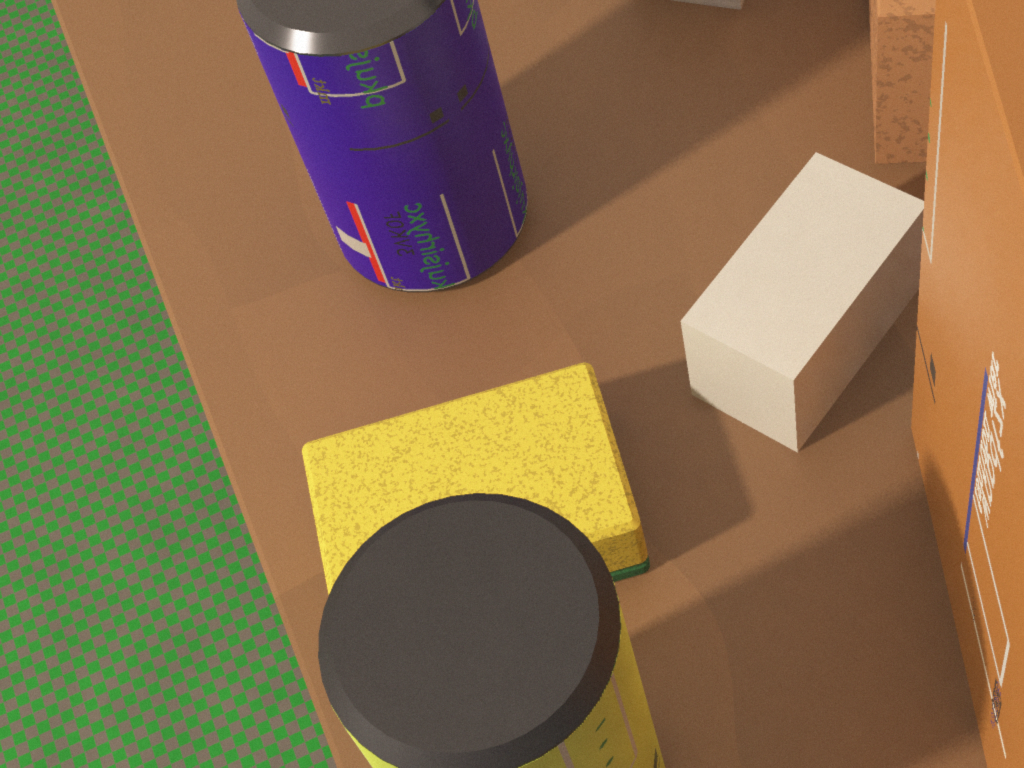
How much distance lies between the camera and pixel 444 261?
54.2 centimetres

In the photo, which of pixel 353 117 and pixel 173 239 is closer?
pixel 353 117

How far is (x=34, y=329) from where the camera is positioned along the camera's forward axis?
1714mm

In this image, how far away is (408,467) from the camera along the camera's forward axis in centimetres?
48.9

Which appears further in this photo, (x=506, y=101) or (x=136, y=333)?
(x=136, y=333)

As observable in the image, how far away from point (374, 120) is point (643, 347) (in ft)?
0.377

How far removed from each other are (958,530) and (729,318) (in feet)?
0.302

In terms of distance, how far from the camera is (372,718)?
351mm

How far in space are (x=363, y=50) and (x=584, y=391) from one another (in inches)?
4.57

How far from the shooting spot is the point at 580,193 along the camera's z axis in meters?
0.571

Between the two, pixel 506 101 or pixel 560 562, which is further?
pixel 506 101

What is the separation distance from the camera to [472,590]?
36.3cm

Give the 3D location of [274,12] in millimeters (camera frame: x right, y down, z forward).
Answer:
(-65, -102, 467)

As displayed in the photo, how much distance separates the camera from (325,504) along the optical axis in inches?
19.19

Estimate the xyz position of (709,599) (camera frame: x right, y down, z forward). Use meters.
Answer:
(0.057, 0.062, 0.485)

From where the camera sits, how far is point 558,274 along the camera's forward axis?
21.84 inches

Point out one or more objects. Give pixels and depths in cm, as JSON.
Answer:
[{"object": "block", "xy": [805, 300], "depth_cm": 48.4}]

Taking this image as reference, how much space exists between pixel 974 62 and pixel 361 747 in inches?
7.33
